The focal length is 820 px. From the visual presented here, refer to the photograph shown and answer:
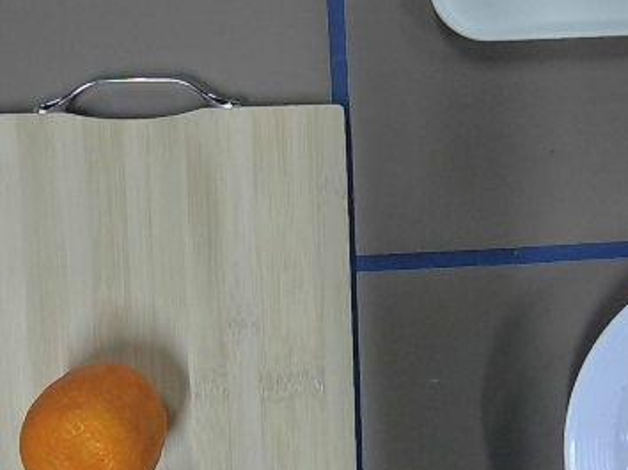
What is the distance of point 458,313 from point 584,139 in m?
0.128

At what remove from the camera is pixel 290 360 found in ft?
1.592

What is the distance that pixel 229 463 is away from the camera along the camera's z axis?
49.3cm

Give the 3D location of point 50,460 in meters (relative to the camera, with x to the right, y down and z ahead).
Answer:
(-0.135, 0.116, 0.430)

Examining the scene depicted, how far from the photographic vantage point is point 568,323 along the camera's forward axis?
0.495 metres

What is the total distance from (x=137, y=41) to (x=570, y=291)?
29.6 cm

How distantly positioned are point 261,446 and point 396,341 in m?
0.101

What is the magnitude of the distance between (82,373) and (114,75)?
0.560 feet

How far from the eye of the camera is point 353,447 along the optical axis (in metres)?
0.492

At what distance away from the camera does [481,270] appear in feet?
1.613

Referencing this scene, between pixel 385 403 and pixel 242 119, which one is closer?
pixel 242 119

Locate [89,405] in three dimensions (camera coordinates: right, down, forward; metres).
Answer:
(-0.118, 0.089, 0.438)

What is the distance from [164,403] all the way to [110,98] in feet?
0.594

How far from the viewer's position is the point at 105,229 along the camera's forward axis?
1.567 feet

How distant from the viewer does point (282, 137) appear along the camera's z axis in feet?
1.545

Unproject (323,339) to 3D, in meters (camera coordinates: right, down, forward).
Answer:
(0.006, 0.062, 0.484)

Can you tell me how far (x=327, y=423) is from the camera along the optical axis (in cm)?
48.9

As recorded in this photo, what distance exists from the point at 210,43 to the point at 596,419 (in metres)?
0.313

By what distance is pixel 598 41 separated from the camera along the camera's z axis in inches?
18.65
